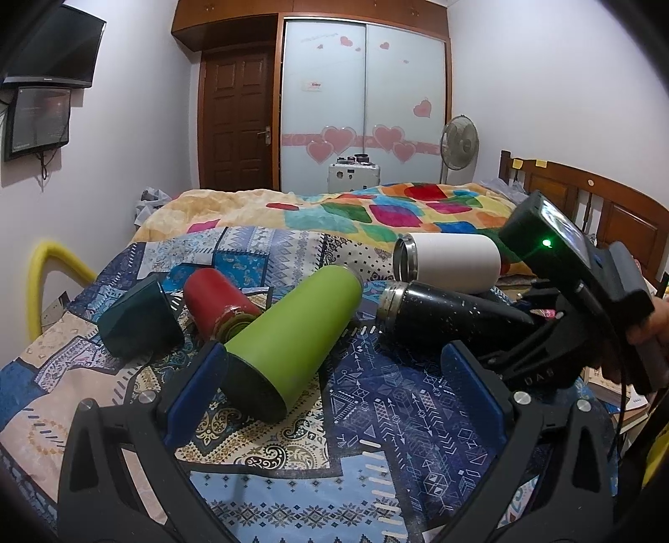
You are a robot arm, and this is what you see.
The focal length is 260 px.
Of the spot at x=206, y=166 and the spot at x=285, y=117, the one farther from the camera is the spot at x=206, y=166.
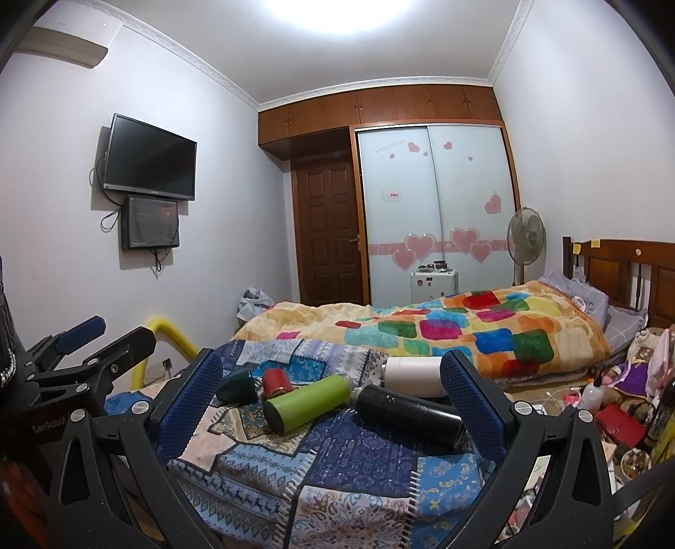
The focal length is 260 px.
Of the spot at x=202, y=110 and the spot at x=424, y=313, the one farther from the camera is the spot at x=202, y=110.
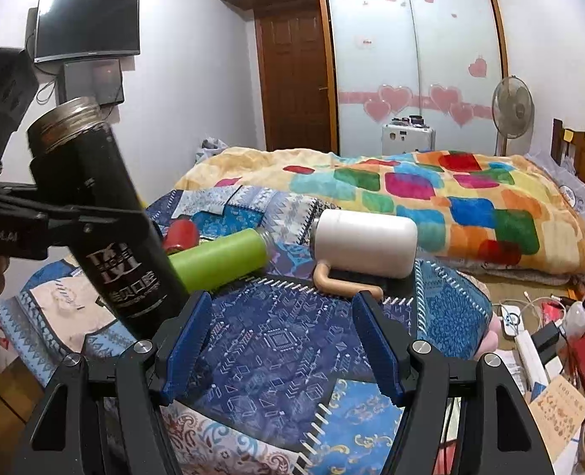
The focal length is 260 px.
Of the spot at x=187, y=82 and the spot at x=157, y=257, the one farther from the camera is the spot at x=187, y=82.
